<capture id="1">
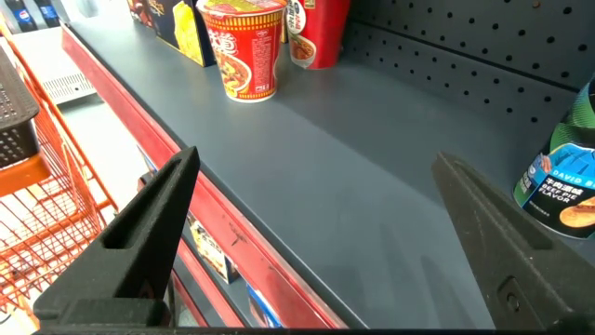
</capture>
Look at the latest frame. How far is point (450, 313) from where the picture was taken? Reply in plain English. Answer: Point (450, 313) appears at a camera distance of 21.2 centimetres.
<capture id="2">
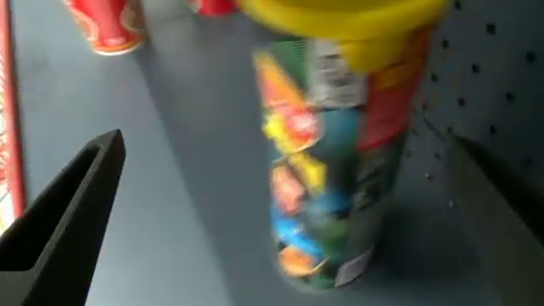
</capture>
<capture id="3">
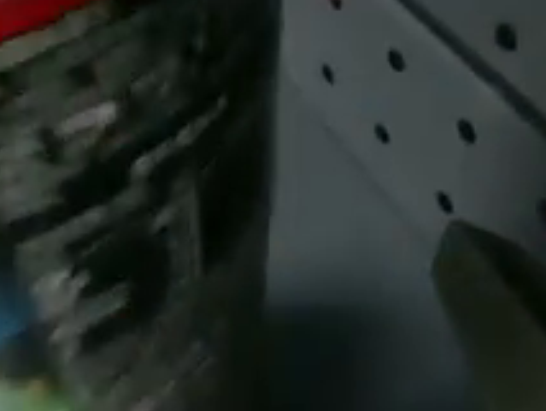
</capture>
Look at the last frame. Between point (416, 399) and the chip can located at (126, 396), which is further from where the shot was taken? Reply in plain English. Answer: As for the chip can located at (126, 396) and point (416, 399), the farther away is point (416, 399).
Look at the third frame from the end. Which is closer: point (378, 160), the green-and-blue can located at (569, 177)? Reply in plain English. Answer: Between point (378, 160) and the green-and-blue can located at (569, 177), the one that comes first in depth is the green-and-blue can located at (569, 177).
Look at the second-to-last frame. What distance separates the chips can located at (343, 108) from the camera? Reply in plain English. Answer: The camera is separated from the chips can located at (343, 108) by 17.4 centimetres.
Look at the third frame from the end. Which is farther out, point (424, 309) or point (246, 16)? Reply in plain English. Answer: Between point (424, 309) and point (246, 16), the greater distance from the camera belongs to point (246, 16).
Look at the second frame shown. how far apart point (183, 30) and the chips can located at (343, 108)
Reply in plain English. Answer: In the real scene, point (183, 30) and the chips can located at (343, 108) are separated by 37.8 centimetres, point to point.
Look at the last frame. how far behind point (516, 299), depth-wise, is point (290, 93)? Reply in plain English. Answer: Relative to the camera, point (290, 93) is deeper than point (516, 299) by 16.4 centimetres.
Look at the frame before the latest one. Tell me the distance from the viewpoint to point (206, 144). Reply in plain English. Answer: The camera is separated from point (206, 144) by 38.6 centimetres.
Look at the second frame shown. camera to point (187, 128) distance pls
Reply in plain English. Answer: Relative to the camera, point (187, 128) sits at a depth of 39.8 centimetres.
